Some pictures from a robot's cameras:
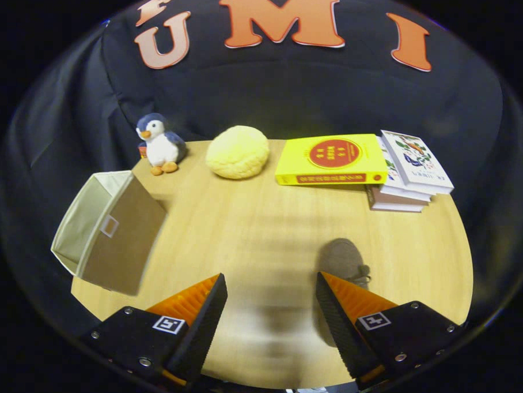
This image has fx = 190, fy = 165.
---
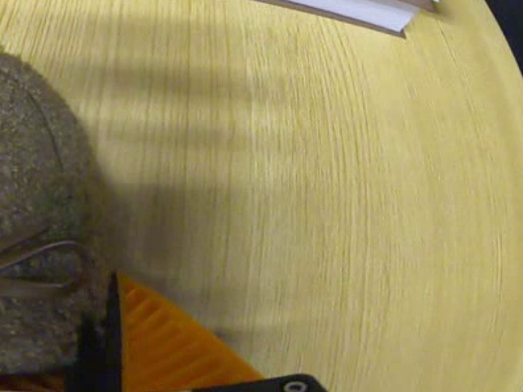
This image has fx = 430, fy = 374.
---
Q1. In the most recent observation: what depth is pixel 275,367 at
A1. 18.8 centimetres.

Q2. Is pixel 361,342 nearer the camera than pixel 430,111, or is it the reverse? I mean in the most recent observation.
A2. Pixel 361,342.

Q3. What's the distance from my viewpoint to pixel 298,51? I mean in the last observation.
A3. 23.5 centimetres.

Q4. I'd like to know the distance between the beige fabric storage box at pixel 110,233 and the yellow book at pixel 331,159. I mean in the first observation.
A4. 49.8 centimetres.

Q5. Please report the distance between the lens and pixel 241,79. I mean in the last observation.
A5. 21.5 centimetres.

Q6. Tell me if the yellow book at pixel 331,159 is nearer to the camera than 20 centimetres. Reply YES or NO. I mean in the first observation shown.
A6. NO.

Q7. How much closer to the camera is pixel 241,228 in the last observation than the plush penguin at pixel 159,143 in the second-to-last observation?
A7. 30.9 centimetres.

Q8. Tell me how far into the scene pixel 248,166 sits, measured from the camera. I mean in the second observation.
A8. 20.4 centimetres.

